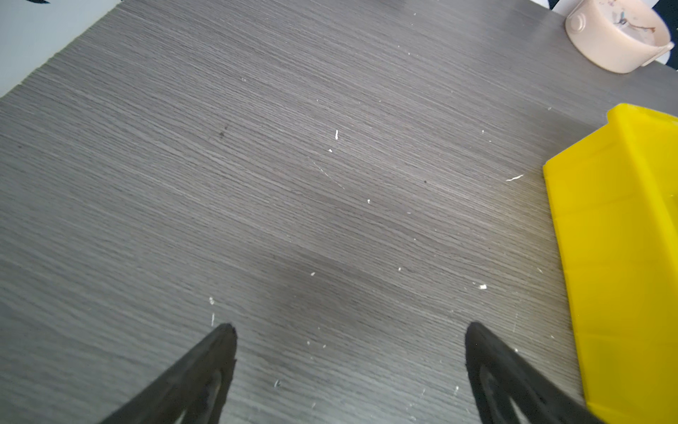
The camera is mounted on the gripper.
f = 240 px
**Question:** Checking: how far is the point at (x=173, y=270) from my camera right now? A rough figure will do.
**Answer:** 16 cm.

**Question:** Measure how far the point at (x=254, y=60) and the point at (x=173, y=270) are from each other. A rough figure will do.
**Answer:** 20 cm.

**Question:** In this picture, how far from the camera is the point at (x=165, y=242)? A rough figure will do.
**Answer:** 17 cm.

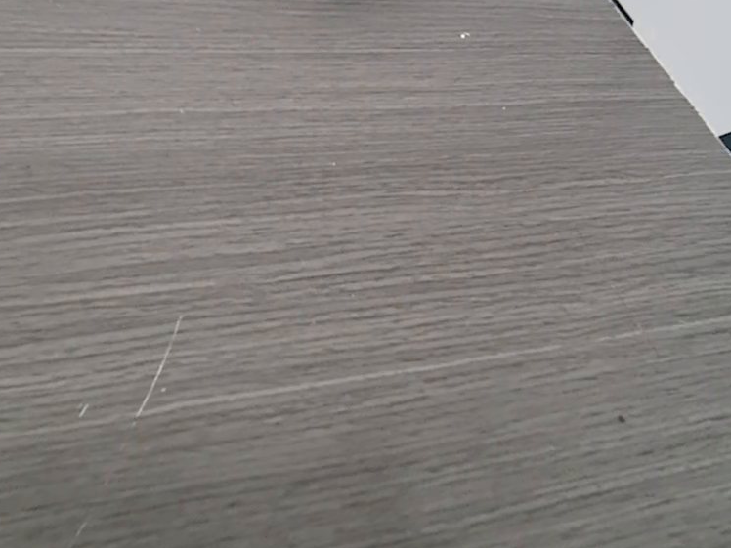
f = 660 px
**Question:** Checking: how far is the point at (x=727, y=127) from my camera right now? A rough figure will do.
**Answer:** 35 cm.

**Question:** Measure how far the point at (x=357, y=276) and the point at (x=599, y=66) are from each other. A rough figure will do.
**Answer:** 19 cm.

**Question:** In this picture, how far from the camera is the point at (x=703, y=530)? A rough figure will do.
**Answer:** 19 cm.

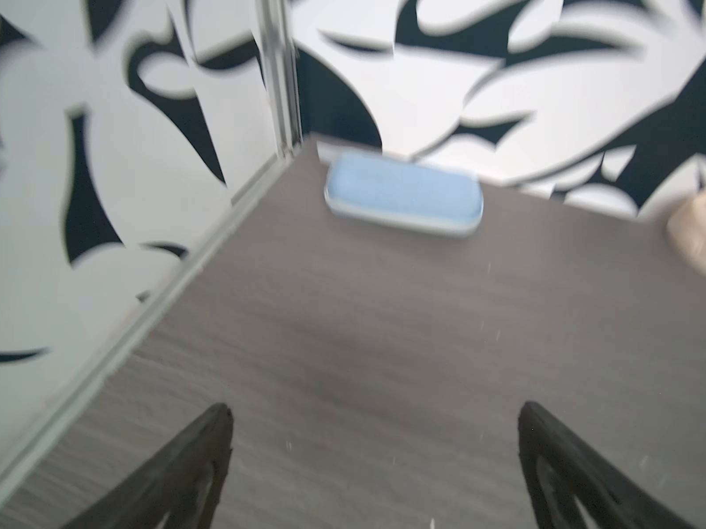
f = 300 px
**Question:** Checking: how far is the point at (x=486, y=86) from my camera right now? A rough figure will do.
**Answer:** 37 cm.

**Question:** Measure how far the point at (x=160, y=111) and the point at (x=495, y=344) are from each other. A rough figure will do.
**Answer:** 37 cm.

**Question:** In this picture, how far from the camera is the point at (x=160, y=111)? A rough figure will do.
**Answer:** 28 cm.

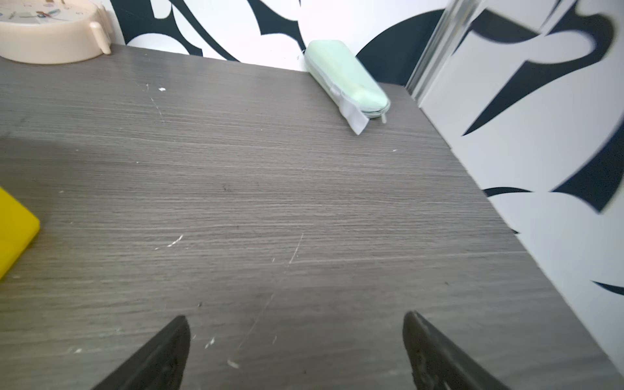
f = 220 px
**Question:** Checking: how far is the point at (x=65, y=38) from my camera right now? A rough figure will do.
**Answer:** 27 cm.

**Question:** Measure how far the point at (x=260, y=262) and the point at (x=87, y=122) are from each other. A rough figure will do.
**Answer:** 23 cm.

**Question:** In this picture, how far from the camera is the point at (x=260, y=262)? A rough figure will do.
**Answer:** 17 cm.

